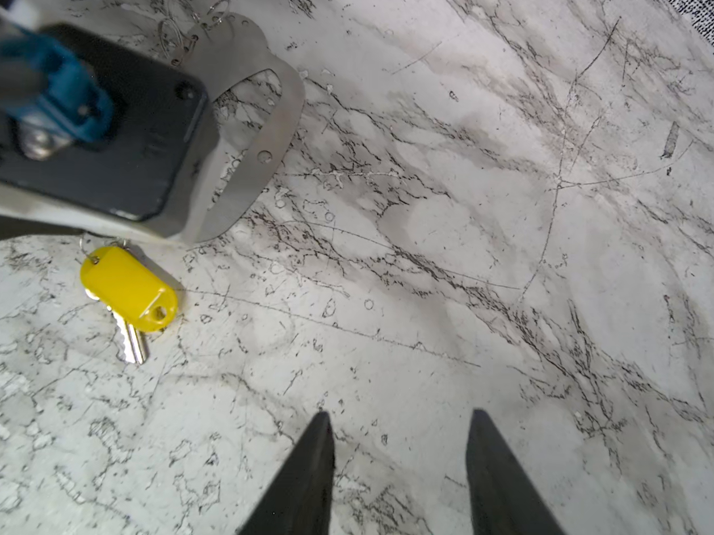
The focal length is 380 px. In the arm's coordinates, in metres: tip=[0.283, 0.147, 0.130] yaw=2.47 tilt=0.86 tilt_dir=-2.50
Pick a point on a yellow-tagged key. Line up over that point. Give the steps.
Yellow-tagged key: pixel (116, 277)
Where the gripper would land: (335, 399)
Gap right in the image ≈ -0.107 m
Gap up in the image ≈ 0.053 m
Image right, in the arm's axes = (cos(yaw), sin(yaw)) = (cos(2.47), sin(2.47)) = (-0.783, 0.622)
Image up, in the arm's axes = (-sin(yaw), cos(yaw)) = (-0.622, -0.783)
Move = gap right × image right + gap up × image up = -0.107 × (-0.783, 0.622) + 0.053 × (-0.622, -0.783) = (0.051, -0.108) m
New position = tip + move = (0.283, 0.147) + (0.051, -0.108) = (0.334, 0.039) m
Length of the move = √(0.051² + (-0.108)²) = 0.119 m
Lined up already (within 0.02 m)? 0.119 ≥ 0.02, so no
